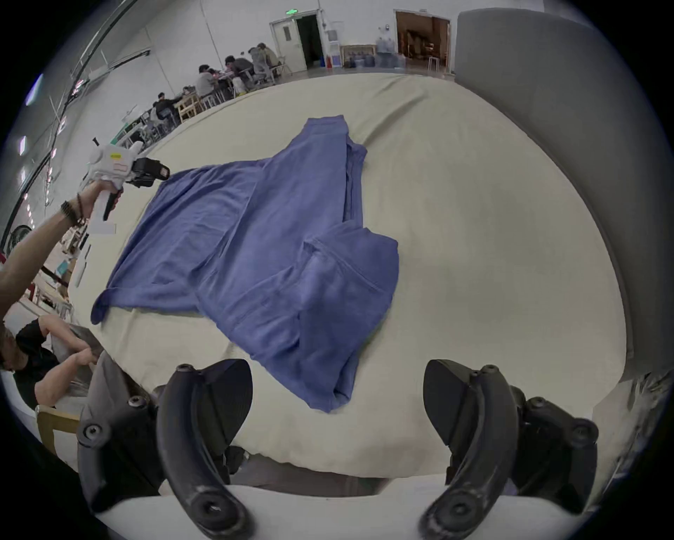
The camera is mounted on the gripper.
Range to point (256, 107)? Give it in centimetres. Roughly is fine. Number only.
57

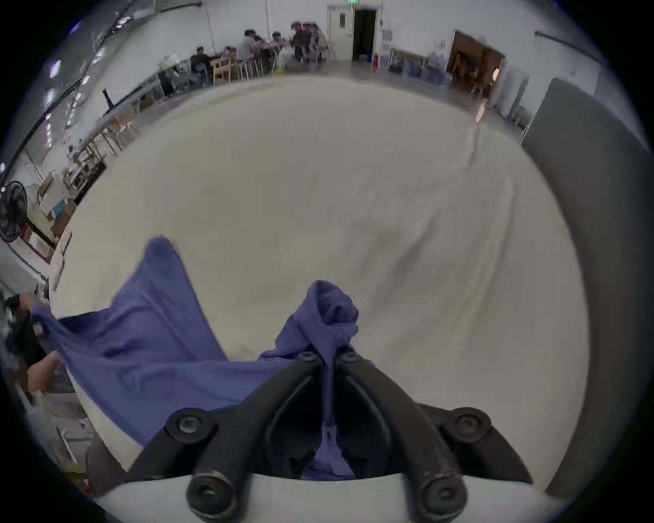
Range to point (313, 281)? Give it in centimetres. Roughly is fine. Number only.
22

